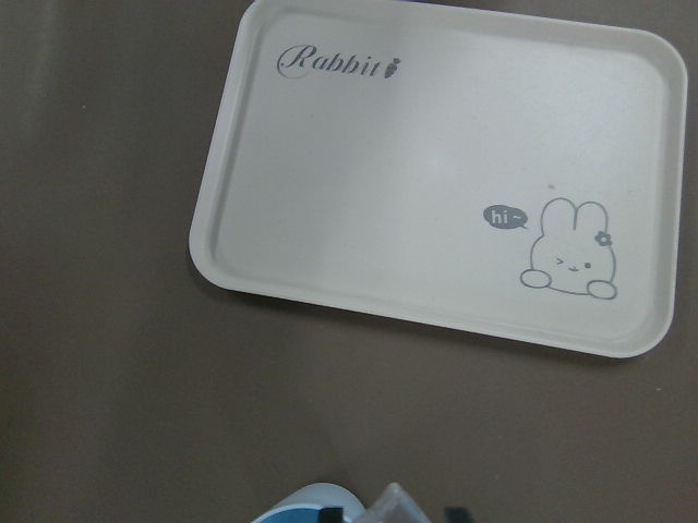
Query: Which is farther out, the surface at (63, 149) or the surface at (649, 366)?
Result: The surface at (63, 149)
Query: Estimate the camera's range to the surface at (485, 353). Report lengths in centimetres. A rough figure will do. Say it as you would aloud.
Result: Thirty-two centimetres
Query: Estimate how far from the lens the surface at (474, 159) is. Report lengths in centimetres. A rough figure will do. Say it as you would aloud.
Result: Thirty-four centimetres
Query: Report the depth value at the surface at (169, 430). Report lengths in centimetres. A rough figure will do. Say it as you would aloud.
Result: Thirty-two centimetres
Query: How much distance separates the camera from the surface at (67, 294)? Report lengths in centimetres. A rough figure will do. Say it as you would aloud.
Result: Thirty-four centimetres
